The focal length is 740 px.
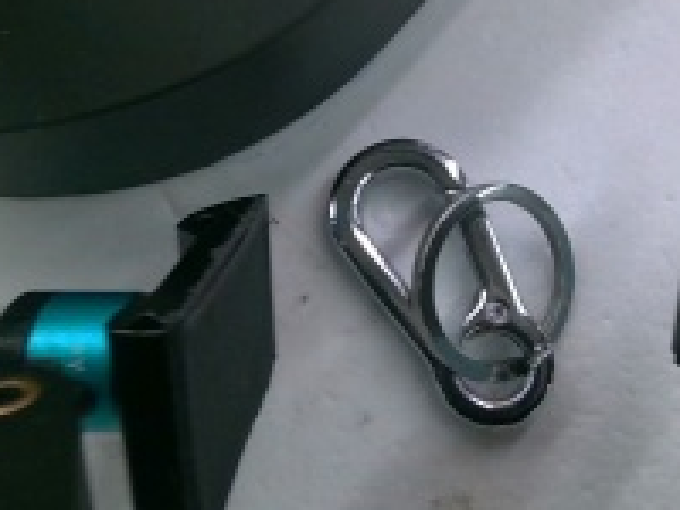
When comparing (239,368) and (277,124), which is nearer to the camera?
(239,368)

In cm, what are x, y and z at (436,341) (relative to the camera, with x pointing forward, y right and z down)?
(11.3, 1.5, 1.3)

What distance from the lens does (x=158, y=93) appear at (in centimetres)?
9.8

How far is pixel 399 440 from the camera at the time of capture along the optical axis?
0.12m

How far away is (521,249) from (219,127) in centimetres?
5.3

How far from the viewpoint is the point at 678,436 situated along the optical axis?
11.4 cm

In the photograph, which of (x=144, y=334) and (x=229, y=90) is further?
(x=229, y=90)

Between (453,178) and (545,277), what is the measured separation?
22 mm

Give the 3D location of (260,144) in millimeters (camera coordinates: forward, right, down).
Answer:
(126, -13, -19)

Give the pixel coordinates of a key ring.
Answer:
(457,283)

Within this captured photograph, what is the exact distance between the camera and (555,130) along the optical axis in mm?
125

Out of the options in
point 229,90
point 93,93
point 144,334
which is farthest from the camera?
point 93,93

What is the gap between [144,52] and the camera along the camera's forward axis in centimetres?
12.9

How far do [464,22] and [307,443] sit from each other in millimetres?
77

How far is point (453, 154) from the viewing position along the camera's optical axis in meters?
0.12

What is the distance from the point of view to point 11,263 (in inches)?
4.82

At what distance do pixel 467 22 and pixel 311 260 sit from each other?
5.2 cm

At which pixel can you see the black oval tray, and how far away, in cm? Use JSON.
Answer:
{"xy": [107, 130], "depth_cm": 10.2}

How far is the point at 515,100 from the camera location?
0.416 feet
